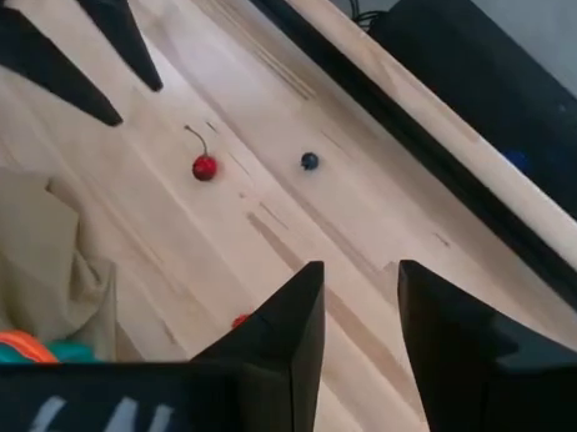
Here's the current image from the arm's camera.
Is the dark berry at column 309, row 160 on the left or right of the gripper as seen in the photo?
left
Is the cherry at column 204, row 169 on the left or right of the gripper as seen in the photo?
left
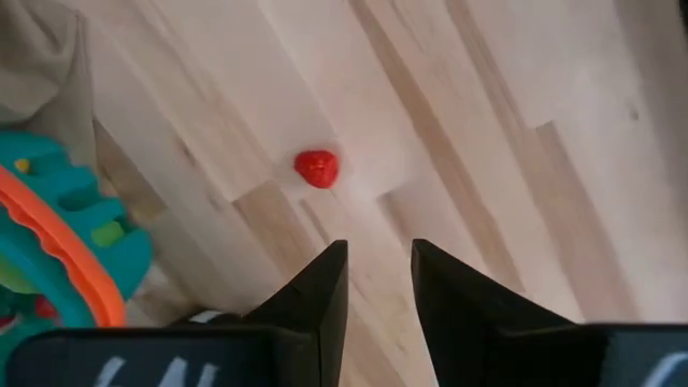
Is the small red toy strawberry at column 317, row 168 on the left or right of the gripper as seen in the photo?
left
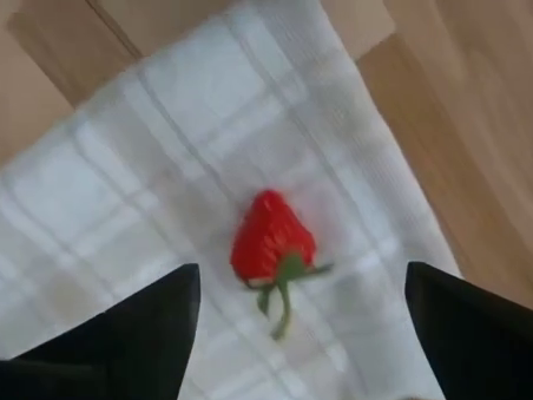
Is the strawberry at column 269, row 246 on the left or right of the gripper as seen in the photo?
left
